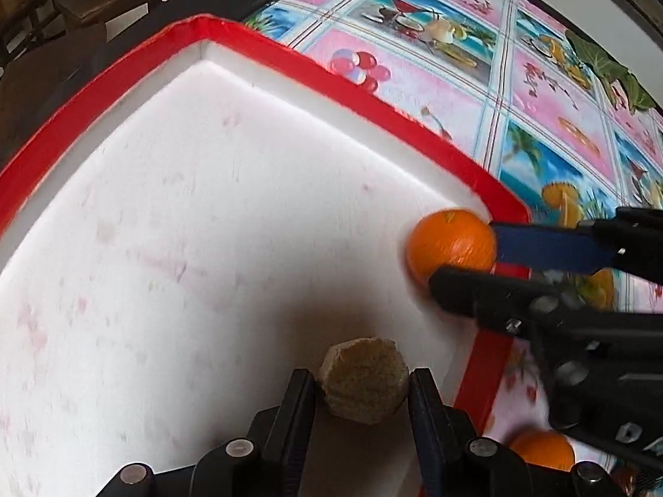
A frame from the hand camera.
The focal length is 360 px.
**Question:** how far away is the red-rimmed white tray from the camera in this shot
Measure in inches. A rough figure will do.
**Answer:** 5 inches

**Question:** how far away is the tan round chunk at (363, 373) from the camera in this shot
Measure in inches. A rough figure will do.
**Answer:** 4 inches

**Question:** How much is the width of the tan round chunk at (363, 373) (inches)? A rough figure will do.
**Answer:** 1 inch

